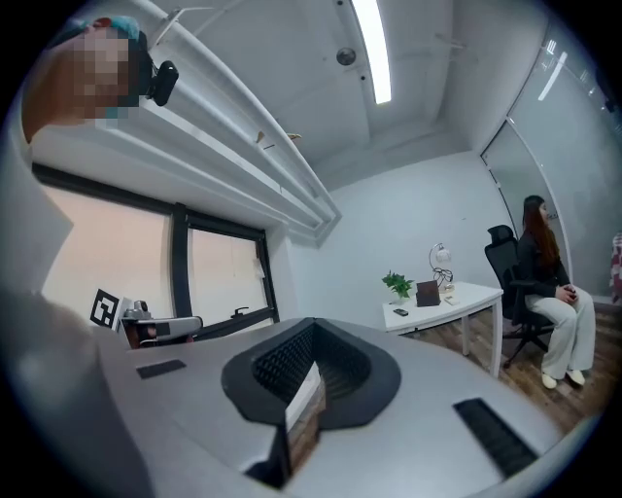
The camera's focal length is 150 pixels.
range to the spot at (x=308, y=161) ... 104.2 inches
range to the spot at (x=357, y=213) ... 89.1 inches
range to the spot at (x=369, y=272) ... 82.1 inches
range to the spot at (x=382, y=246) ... 81.0 inches
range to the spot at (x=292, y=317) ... 54.1 inches
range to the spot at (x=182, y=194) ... 29.7 inches
